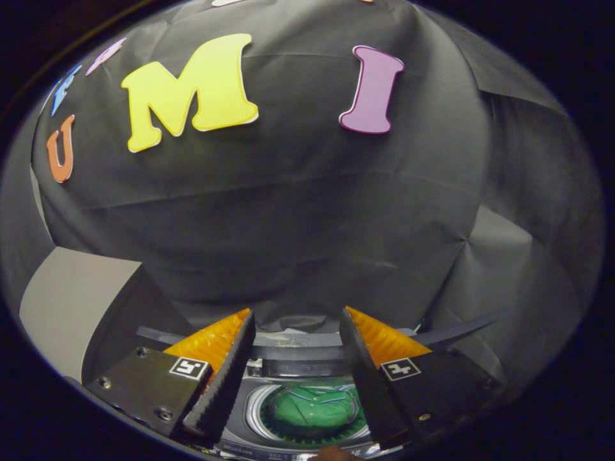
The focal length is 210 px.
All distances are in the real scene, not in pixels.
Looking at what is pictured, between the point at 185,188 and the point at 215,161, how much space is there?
10.7 centimetres

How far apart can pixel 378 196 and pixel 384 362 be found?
42.4 centimetres

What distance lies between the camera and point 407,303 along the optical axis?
0.605m

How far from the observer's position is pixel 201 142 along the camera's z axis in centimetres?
35.1

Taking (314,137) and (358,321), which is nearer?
(358,321)

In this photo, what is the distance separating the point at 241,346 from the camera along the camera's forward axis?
95 millimetres

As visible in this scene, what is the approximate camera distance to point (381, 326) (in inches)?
4.41

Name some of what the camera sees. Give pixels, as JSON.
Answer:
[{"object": "green bundled cloth", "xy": [312, 409]}]

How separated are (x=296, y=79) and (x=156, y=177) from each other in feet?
1.295

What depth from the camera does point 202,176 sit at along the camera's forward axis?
39.8 centimetres

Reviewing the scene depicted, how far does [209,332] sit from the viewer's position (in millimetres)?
100

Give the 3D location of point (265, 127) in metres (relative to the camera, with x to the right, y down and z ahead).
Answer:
(-0.081, -0.234, 0.353)

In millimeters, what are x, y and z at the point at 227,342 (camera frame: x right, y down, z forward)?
(-45, 72, 93)

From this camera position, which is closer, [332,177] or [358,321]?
[358,321]

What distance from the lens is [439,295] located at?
56.0 cm

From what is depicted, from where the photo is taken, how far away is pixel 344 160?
40.7cm

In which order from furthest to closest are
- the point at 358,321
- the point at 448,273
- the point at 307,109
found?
the point at 448,273 > the point at 307,109 > the point at 358,321

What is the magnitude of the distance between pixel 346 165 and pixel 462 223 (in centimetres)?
36.5
